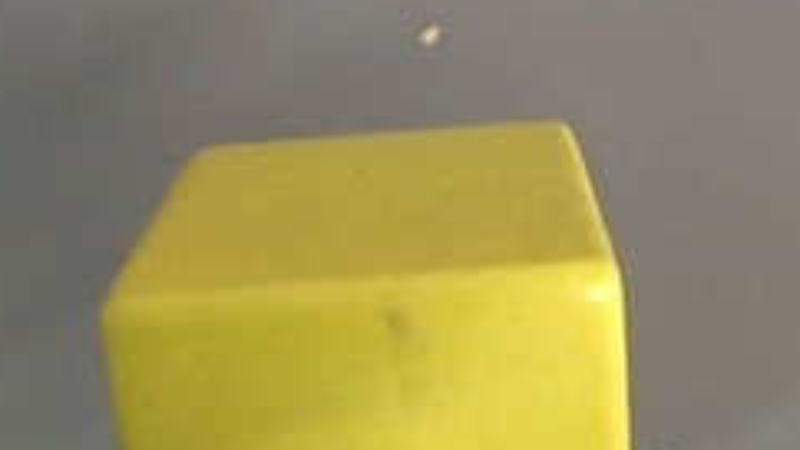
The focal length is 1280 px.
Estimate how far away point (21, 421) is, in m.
0.403
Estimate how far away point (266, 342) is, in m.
0.119
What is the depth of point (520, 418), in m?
0.122
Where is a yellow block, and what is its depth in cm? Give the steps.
Position in the image: (371, 421)
Endpoints: (120, 449), (631, 409)
Apparent size = √((631 − 120)² + (449 − 409)²) = 513 px
Real size ≈ 4.9 cm
Distance from the camera = focal length × real size ÷ apparent size = 1280 × 4.9 ÷ 513 = 12.2 cm
